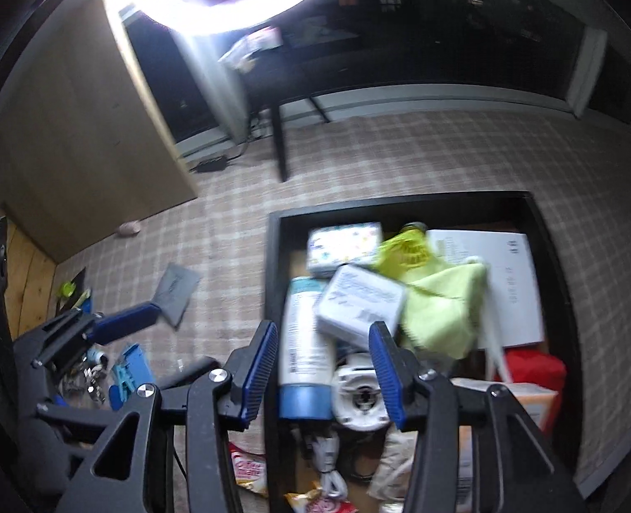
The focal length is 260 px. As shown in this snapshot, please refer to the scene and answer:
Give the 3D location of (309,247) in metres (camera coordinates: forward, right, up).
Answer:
(0.261, -0.007, 0.009)

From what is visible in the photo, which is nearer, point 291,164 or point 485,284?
point 485,284

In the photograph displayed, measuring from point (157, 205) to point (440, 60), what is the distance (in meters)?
0.586

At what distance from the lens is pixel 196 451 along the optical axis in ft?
0.140

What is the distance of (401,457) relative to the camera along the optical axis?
14.4cm

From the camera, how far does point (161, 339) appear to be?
27.6 centimetres

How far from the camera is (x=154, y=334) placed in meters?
0.281

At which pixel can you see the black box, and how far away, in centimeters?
(274, 274), 23.4 centimeters

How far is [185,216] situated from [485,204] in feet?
1.361

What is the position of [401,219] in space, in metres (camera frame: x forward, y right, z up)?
(0.258, 0.091, 0.040)

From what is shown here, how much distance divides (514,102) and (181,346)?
2.546ft

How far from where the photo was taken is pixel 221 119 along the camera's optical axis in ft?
1.213

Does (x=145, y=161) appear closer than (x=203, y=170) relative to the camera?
Yes

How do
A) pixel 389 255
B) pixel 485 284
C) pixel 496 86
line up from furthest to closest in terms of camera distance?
pixel 496 86 > pixel 389 255 > pixel 485 284

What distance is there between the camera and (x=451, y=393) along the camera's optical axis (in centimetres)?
6.2

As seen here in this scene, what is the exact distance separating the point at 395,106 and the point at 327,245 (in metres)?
0.321

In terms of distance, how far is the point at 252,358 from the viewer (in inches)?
3.40

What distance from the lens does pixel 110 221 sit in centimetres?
37.0
